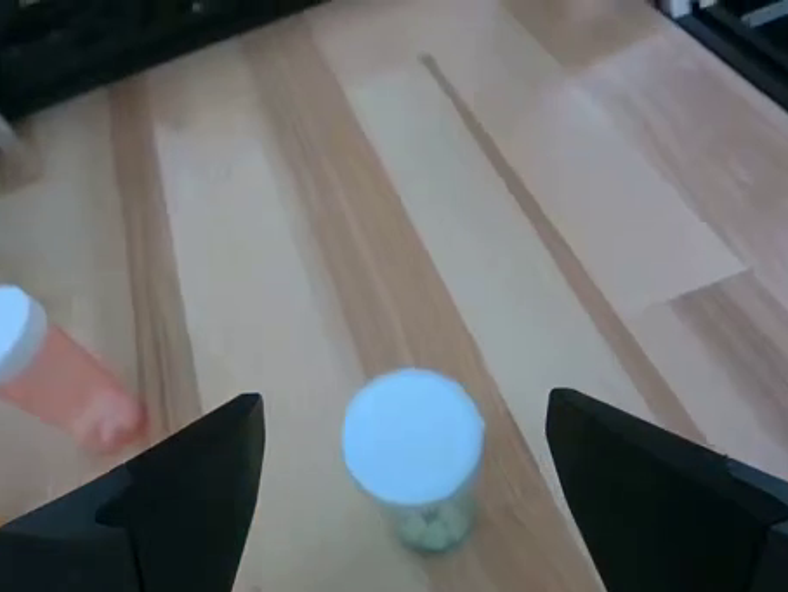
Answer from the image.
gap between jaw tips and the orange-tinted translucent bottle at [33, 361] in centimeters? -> Approximately 9.5 cm.
